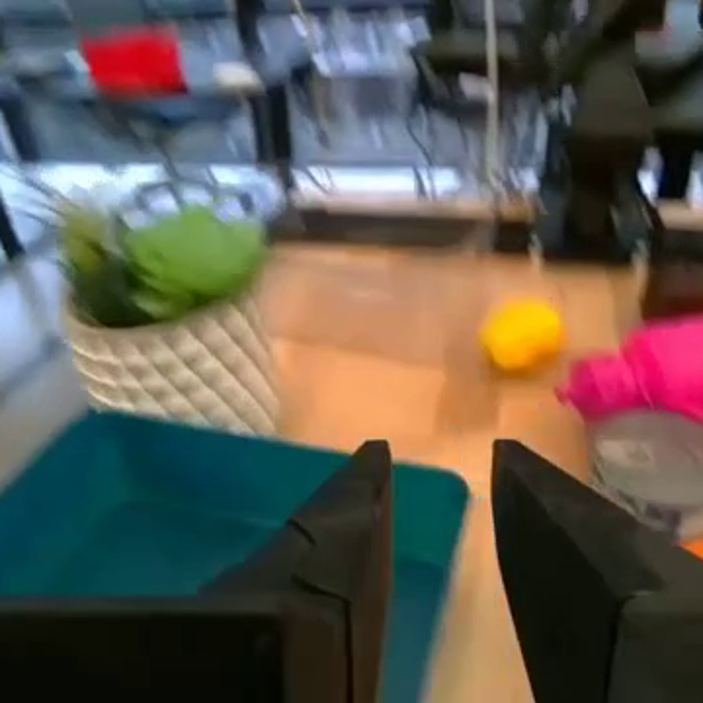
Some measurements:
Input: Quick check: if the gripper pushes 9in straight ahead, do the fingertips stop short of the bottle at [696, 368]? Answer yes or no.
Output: yes
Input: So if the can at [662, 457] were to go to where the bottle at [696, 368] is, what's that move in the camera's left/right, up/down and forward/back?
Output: right by 1.5in, up by 2.2in, forward by 1.4in
